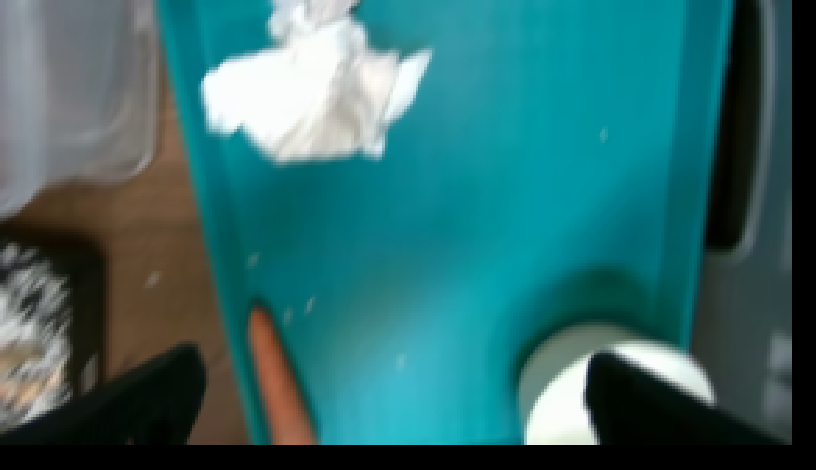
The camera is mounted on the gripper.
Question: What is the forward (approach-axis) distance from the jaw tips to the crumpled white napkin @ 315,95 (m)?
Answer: 0.138

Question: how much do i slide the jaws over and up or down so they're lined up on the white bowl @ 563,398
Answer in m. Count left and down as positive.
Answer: -0.099, 0.126

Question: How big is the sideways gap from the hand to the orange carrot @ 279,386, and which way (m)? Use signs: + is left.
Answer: 0.076

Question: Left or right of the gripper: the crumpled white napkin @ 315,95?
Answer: left

